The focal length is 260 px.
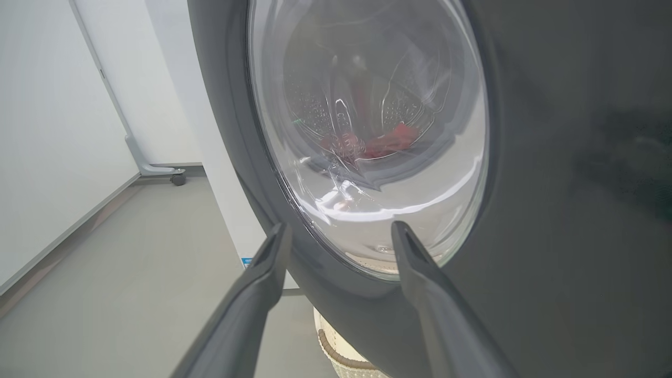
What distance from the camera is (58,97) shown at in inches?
28.31

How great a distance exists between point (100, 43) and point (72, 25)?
81 millimetres

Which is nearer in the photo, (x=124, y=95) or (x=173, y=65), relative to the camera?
(x=173, y=65)

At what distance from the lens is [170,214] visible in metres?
0.88

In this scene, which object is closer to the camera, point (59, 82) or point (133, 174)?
point (59, 82)

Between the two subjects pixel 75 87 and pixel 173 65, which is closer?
pixel 173 65

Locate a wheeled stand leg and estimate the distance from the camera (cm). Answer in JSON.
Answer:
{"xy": [157, 169], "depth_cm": 104.8}

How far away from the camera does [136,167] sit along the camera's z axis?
1033 millimetres

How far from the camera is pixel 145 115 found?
936 millimetres

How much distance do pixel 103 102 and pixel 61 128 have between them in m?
0.19

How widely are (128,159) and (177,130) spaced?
0.815 ft

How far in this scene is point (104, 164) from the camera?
0.89 metres

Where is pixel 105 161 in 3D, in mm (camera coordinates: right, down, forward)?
(-835, -139, 895)

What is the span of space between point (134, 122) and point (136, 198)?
29.4cm

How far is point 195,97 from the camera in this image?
1.176 feet

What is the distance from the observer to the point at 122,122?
0.96m

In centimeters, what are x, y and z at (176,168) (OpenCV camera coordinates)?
(-66.8, -13.2, 105.4)

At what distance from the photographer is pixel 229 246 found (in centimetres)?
74.9
